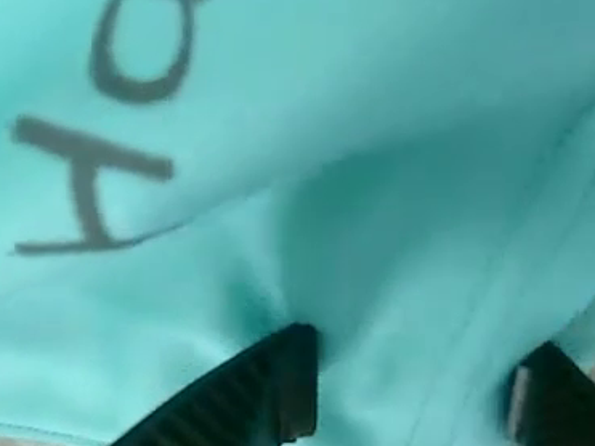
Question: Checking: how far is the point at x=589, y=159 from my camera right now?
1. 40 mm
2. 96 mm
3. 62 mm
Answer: 2.

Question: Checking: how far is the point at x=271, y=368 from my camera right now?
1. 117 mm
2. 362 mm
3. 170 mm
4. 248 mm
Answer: 1.

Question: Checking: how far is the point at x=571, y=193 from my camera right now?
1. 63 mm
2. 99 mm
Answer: 2.

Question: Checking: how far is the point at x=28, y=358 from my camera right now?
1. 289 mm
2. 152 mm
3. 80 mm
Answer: 2.

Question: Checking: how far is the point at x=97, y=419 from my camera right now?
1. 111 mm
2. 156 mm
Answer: 2.

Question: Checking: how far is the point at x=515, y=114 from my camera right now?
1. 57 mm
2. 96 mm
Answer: 2.

